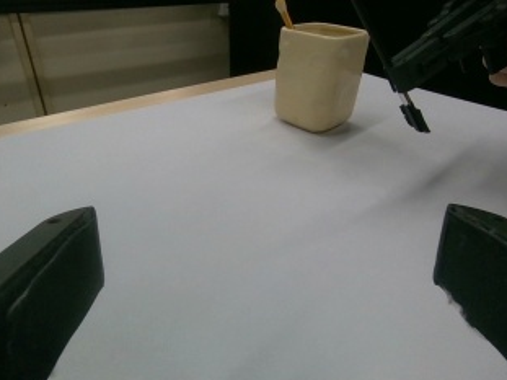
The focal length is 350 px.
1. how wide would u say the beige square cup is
About 0.098m.
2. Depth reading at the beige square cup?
About 0.370m.
